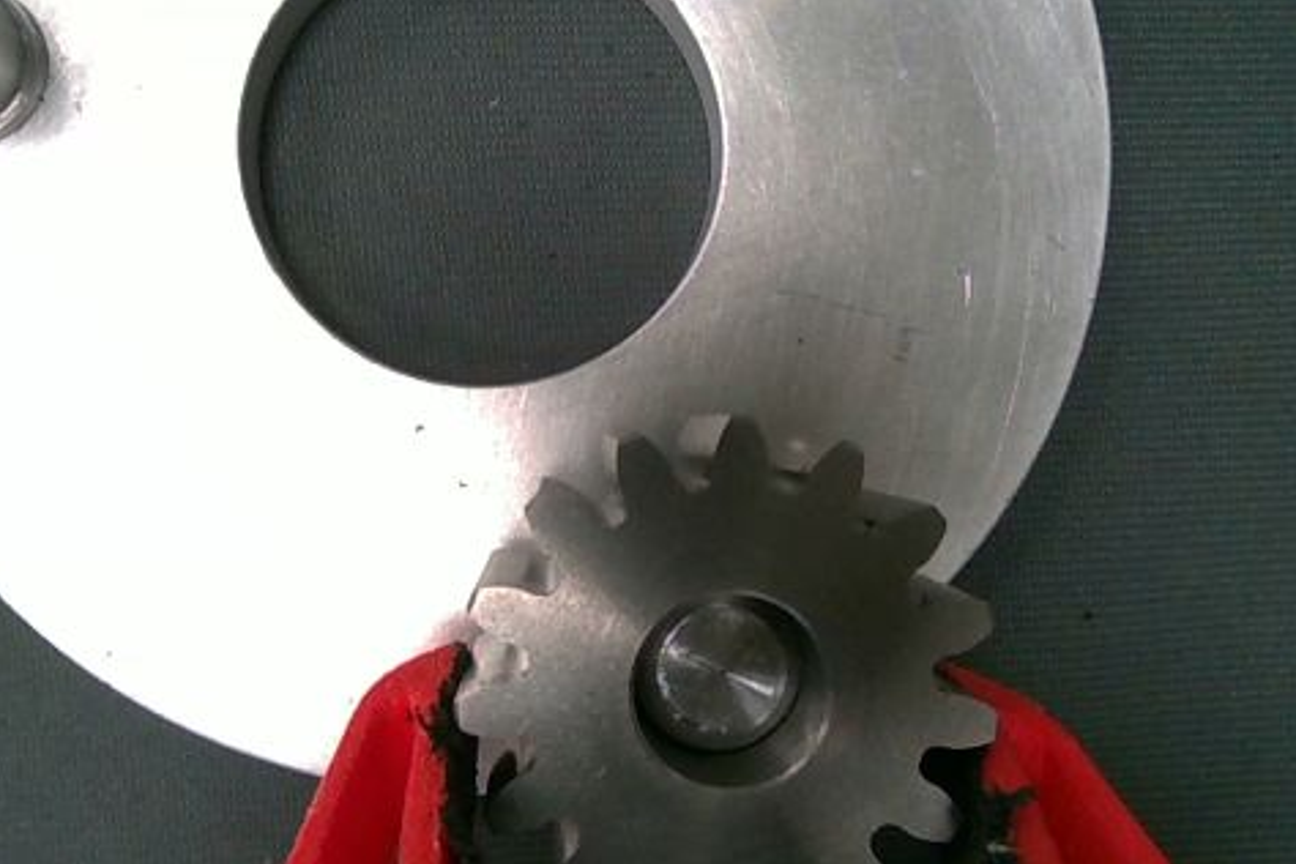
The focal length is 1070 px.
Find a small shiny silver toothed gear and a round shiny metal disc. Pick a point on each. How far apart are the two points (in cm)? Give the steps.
Small shiny silver toothed gear: pixel (709, 687), depth ~ 8.4 cm
Round shiny metal disc: pixel (236, 512), depth ~ 10.7 cm
Offset in the image plane ~ 4.7 cm
Depth offset = 10.7 - 8.4 = 2.3 cm
Distance = sqrt(offset in the image plane**2 + depth offset**2) = sqrt(4.7**2 + 2.3**2) = 5.2 cm
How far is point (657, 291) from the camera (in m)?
0.115
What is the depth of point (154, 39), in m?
0.105
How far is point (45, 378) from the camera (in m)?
0.106
